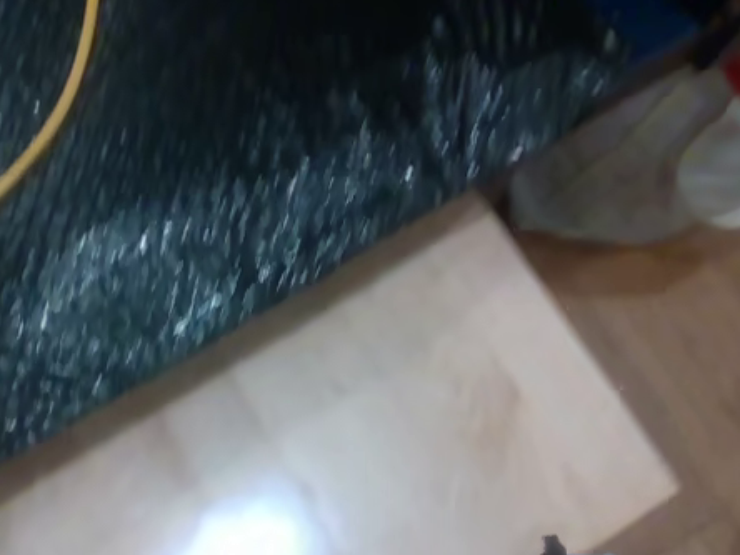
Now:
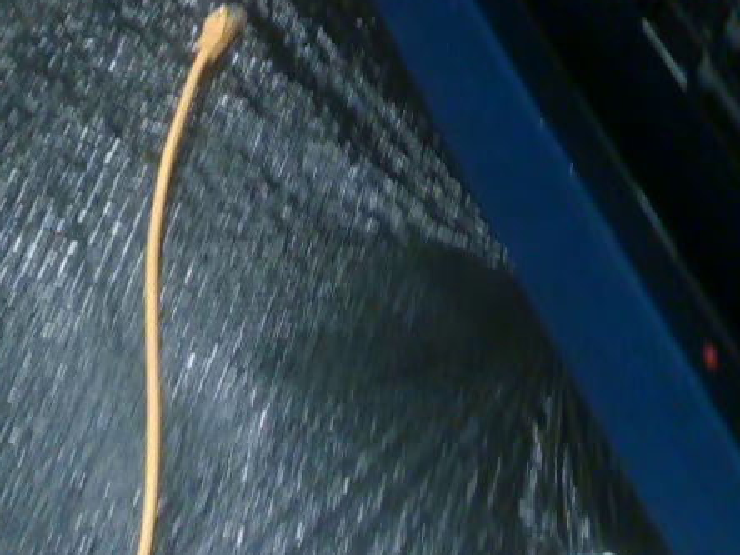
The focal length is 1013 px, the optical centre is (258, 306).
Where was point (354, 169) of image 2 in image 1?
out of view
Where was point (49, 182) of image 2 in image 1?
out of view
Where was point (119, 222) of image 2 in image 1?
out of view
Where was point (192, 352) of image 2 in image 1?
out of view
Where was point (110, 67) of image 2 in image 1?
out of view
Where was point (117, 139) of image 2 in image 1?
out of view
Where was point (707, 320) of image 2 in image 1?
out of view
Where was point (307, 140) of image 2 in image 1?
out of view
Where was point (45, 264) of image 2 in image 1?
out of view
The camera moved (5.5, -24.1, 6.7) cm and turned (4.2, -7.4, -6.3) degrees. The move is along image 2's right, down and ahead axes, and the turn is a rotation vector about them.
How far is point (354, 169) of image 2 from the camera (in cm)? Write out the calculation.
In image 1: out of view, so can't triangulate
Estimated depth ≈ 54.9 cm
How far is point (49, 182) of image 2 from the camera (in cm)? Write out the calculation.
In image 1: out of view, so can't triangulate
Estimated depth ≈ 54.0 cm
